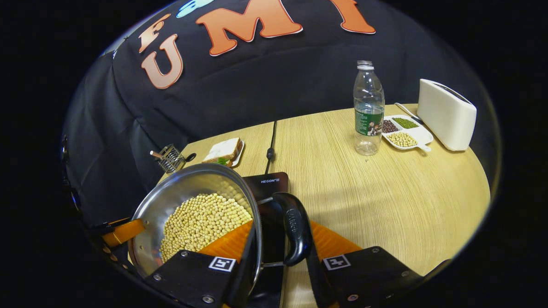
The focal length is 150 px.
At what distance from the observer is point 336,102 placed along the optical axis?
50.4 cm

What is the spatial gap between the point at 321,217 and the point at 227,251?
17.8 cm

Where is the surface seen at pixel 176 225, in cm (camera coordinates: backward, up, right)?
(-19.7, -14.7, -17.9)

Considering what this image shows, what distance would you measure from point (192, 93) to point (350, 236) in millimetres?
715

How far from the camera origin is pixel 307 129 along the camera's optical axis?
0.432 metres

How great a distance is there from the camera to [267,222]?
177 millimetres

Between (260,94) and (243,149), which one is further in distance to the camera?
(260,94)

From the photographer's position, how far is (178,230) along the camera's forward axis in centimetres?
18.7

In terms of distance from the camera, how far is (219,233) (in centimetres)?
17.0

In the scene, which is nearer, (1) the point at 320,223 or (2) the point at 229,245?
(2) the point at 229,245

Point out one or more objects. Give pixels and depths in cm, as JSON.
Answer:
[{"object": "black induction cooktop", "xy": [269, 181], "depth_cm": 24.1}]

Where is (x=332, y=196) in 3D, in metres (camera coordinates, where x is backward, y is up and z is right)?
(-0.238, -0.085, 0.103)

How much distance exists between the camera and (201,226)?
188 mm

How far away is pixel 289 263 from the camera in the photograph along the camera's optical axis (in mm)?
82

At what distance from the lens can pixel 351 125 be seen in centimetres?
38.0

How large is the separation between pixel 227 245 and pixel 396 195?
27.0 cm

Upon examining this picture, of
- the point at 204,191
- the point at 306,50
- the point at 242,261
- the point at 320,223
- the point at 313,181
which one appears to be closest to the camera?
the point at 242,261

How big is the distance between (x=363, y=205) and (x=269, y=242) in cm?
16.5
